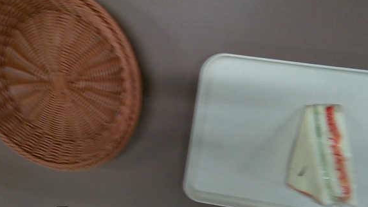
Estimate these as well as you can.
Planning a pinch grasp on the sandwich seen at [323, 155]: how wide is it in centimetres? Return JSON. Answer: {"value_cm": 9.0}
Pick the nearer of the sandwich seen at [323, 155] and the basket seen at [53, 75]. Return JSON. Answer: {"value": "sandwich"}
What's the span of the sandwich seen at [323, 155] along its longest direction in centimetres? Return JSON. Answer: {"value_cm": 14.4}
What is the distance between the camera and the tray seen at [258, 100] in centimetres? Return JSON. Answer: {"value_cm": 39.0}
